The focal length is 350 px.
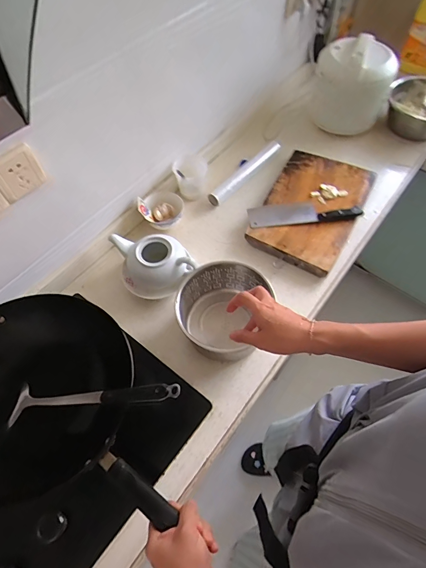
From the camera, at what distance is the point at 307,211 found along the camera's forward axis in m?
0.961

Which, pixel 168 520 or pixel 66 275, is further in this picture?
pixel 66 275

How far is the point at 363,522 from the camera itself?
0.271 metres

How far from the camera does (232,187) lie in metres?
1.014

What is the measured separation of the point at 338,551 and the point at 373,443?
9.1 centimetres

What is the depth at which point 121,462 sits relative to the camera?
514 mm

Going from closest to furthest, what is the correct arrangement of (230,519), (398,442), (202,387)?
(398,442)
(202,387)
(230,519)

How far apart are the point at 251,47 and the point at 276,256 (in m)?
0.777

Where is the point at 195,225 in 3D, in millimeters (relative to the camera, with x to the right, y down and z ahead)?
(-48, -162, 945)

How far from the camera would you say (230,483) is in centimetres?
132.2

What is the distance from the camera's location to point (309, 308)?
0.843 m

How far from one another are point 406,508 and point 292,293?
65.8cm

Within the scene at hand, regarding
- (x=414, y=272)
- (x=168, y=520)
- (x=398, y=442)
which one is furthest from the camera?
(x=414, y=272)

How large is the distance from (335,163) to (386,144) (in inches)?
10.63

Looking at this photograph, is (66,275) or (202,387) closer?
(202,387)

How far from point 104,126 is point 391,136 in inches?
35.71

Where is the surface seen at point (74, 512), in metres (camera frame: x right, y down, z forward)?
(-0.272, 0.449, 0.693)

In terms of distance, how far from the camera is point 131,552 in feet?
2.080

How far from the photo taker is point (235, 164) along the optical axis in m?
1.147

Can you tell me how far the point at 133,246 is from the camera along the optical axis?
86.0cm

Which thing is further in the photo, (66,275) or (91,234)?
(91,234)

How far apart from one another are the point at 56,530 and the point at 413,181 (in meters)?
1.313

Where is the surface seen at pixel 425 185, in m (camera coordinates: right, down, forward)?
(0.704, -0.328, 1.135)
